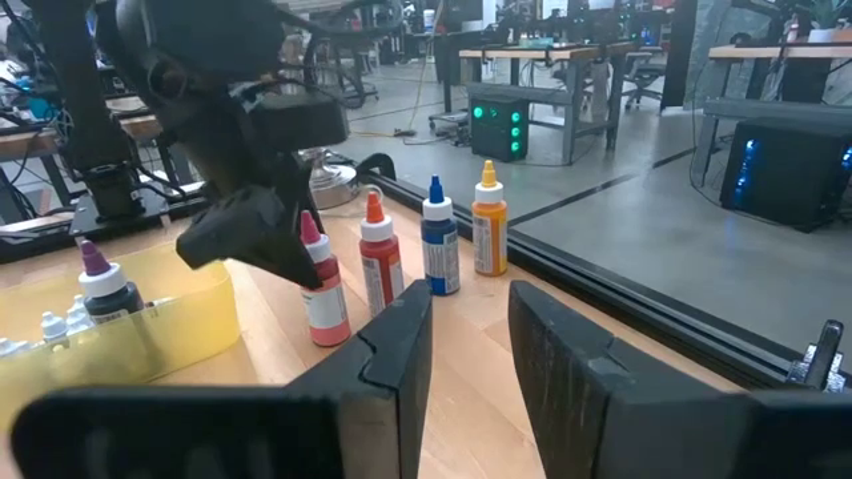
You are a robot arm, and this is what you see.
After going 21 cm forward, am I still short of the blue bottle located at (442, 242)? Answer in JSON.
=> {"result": true}
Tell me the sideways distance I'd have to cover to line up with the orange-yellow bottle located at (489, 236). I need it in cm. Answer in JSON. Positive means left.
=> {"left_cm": -5.6}
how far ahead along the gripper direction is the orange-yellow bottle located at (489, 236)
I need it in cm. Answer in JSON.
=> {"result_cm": 31.9}
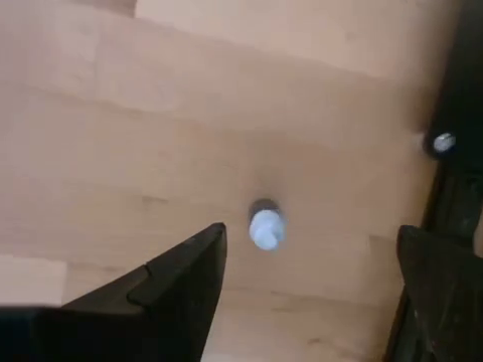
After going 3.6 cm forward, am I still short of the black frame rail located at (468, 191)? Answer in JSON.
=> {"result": true}
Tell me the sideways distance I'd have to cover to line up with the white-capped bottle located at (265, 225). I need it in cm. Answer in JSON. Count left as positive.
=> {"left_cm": 2.1}
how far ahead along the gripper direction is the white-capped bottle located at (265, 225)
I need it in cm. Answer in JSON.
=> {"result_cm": 5.5}
